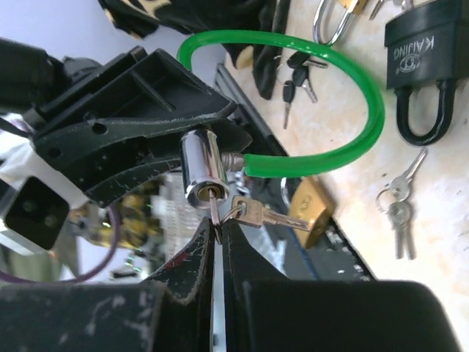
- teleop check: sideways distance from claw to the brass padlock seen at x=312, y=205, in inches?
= 3.5 to the right
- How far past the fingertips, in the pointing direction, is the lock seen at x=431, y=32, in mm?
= 109
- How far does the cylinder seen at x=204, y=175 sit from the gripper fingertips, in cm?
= 2.3
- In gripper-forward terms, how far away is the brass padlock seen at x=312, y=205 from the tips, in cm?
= 11.2
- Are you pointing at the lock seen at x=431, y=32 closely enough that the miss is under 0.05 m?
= No.
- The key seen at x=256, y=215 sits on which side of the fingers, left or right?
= right
